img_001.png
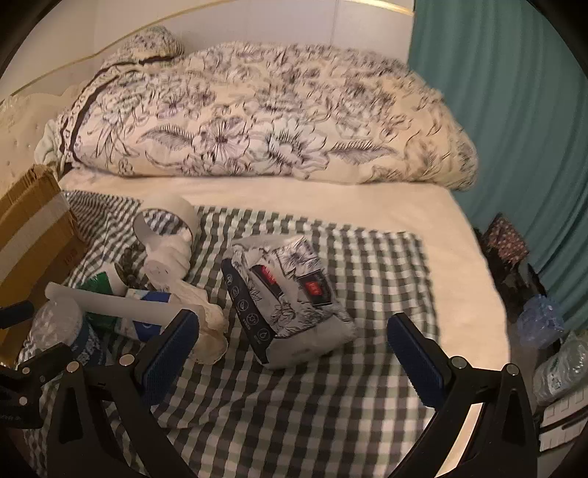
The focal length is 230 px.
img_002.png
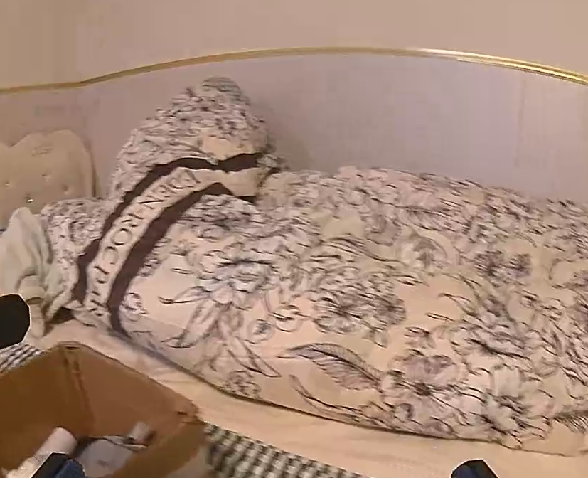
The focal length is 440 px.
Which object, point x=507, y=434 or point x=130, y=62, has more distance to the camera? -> point x=130, y=62
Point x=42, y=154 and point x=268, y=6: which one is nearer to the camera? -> point x=268, y=6
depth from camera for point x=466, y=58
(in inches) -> 41.3 inches
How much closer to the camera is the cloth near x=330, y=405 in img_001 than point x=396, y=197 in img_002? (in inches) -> 24.0 inches
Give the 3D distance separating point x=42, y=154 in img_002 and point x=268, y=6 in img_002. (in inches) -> 40.9 inches
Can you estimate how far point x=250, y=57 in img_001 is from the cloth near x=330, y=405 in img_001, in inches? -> 27.1 inches
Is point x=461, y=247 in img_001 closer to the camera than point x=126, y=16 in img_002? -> yes
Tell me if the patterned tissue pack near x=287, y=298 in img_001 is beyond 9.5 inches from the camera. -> no
